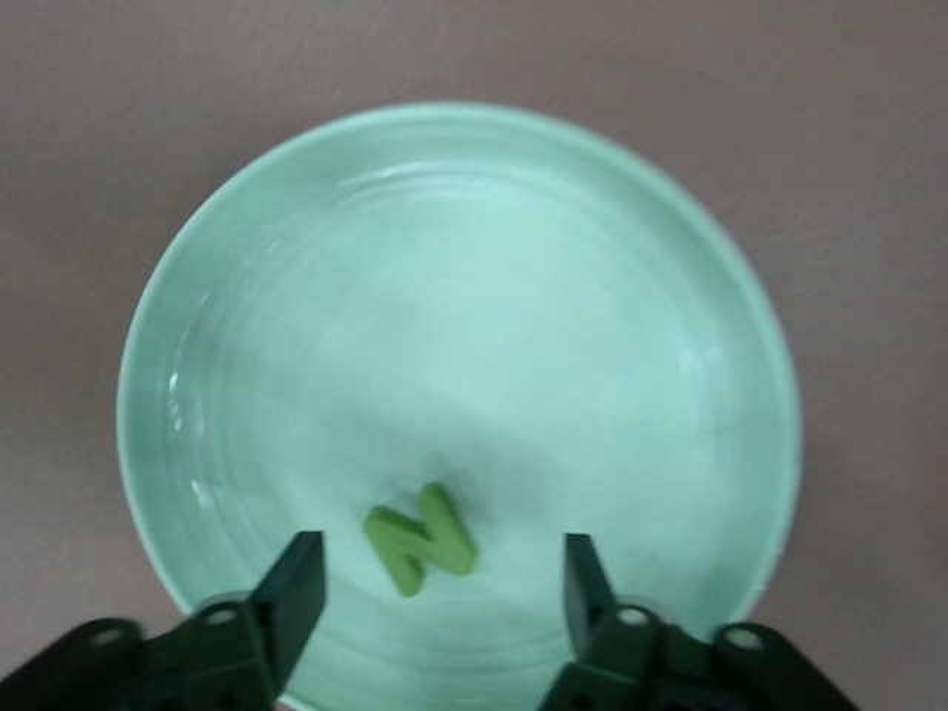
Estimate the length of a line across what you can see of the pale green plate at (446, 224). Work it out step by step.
Physical size ~ 19.4 cm
Opposite edges: (117, 407), (797, 407)
Apparent size = 797 - 117 = 680 px
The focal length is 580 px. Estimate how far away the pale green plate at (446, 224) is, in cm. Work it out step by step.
Depth = focal length * physical size / apparent size = 580 * 19.4 / 680 = 16.5 cm
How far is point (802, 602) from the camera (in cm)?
19.2
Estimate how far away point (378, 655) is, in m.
0.199
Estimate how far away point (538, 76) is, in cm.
16.7
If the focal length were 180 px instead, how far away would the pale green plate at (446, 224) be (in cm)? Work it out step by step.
Depth = focal length * physical size / apparent size = 180 * 19.4 / 680 = 5.1 cm
